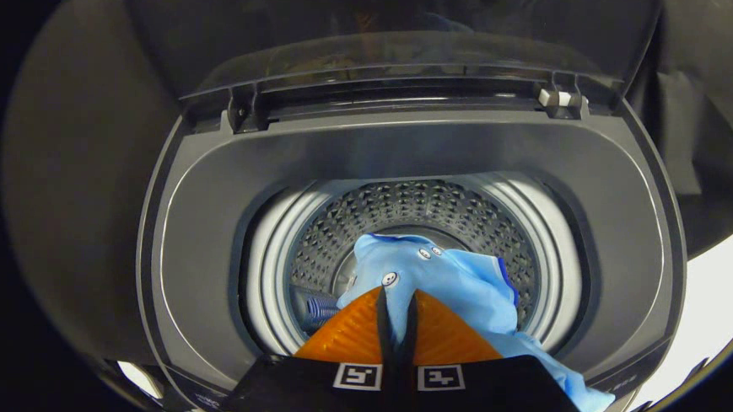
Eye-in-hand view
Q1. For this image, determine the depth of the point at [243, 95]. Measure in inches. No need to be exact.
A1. 6 in

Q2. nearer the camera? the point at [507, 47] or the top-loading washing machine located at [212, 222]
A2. the point at [507, 47]

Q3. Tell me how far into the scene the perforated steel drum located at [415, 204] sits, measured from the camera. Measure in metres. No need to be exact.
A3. 0.22 m

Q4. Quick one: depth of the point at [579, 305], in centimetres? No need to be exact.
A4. 15 cm

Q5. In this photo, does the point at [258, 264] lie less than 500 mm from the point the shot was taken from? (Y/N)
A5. Y

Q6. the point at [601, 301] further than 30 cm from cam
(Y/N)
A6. N

